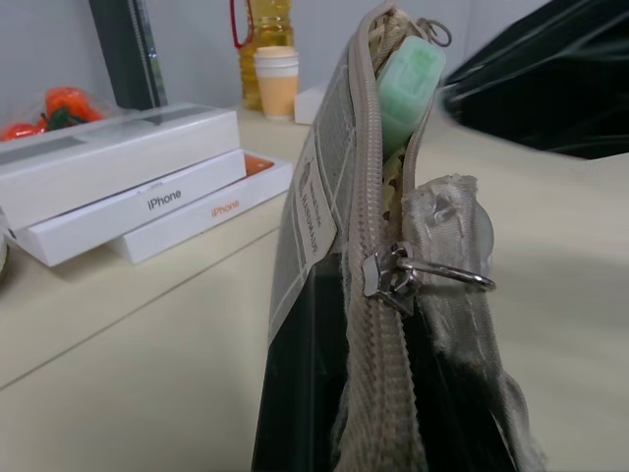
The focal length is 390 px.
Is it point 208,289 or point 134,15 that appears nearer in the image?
point 208,289

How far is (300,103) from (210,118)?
0.949ft

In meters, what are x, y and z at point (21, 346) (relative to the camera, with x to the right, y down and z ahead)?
(-0.167, 0.062, 0.220)

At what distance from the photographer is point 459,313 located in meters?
0.06

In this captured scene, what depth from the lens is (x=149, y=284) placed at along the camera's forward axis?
265 millimetres

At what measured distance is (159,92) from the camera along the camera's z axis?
0.79 metres

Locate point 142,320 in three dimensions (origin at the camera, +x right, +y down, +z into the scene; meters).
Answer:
(-0.104, 0.050, 0.235)

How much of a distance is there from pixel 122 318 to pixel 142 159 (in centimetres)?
11.3

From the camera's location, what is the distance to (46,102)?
37.1 cm

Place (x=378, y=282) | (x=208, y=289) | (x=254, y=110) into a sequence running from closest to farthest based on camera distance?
(x=378, y=282) → (x=208, y=289) → (x=254, y=110)

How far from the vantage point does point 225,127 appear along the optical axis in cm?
32.6

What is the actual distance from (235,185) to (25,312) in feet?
0.58

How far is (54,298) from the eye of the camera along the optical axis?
0.26 metres

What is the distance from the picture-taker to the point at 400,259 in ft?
0.21

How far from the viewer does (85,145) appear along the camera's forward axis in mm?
259

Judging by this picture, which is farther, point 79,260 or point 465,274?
point 79,260

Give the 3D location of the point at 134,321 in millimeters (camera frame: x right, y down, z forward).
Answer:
(-109, 50, 234)

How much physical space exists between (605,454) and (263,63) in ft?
1.91

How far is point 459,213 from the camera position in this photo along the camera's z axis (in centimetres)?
6.7

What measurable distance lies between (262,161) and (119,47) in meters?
0.56

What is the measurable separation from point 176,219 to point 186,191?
2.4cm

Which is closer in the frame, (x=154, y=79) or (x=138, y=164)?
(x=138, y=164)

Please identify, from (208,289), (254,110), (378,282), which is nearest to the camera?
(378,282)
